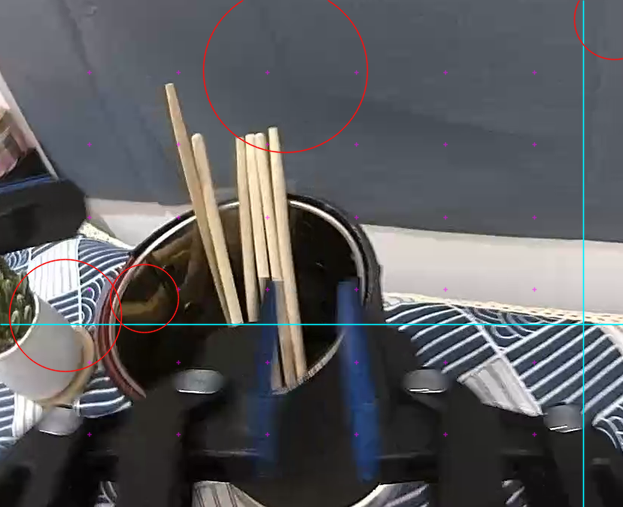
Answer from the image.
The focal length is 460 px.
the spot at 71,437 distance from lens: 0.066 m
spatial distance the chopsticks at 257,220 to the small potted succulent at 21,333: 0.229 m
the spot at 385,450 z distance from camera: 0.074 m
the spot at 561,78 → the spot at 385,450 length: 0.244 m
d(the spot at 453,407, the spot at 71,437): 0.065 m
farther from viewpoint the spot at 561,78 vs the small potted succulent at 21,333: the small potted succulent at 21,333
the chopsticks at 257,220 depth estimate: 0.190 m
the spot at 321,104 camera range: 0.307 m
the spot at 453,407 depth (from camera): 0.077 m
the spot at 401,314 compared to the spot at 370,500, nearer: the spot at 370,500
